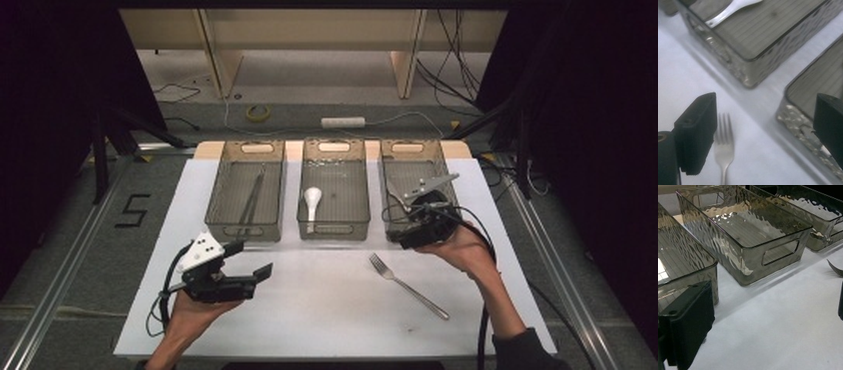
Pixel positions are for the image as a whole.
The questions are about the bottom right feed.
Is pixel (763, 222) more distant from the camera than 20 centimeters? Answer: Yes
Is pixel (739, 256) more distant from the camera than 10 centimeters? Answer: Yes
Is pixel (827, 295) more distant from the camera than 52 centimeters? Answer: No
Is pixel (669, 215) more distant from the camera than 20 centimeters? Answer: Yes
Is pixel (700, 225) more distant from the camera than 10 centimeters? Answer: Yes
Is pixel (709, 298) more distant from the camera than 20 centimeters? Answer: No
